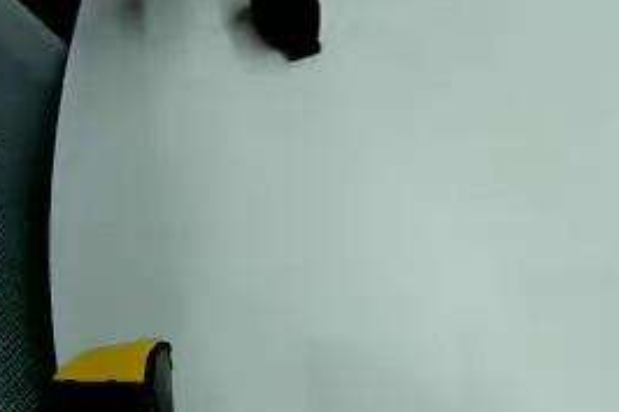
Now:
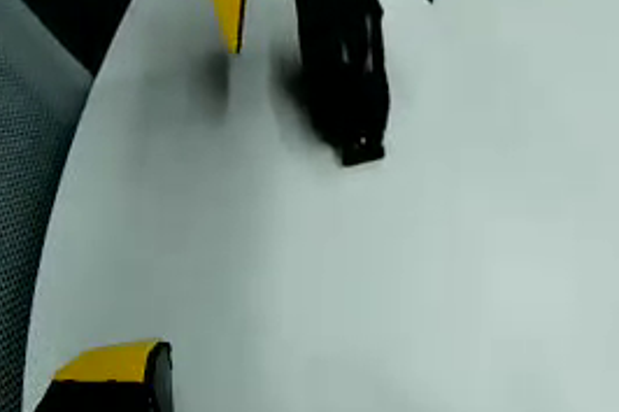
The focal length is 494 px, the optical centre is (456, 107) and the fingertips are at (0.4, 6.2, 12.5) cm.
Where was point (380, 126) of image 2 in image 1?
[315, 29]
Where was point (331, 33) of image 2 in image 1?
out of view
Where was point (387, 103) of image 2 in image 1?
[318, 11]
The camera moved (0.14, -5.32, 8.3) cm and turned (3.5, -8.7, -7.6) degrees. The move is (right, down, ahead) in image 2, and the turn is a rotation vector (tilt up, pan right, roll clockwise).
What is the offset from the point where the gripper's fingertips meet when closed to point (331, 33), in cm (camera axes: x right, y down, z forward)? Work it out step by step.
Same point in image 1: out of view, so can't triangulate
Depth ≈ 25.2 cm
Right of the camera ≈ -6.6 cm
Down from the camera ≈ -3.9 cm
From the fingertips = (right, down, depth) - fingertips = (-6.6, -3.9, 25.2) - (0.4, 6.2, 12.5) = (-7.0, -10.1, 12.7) cm
Is that point where the fingertips would close? no
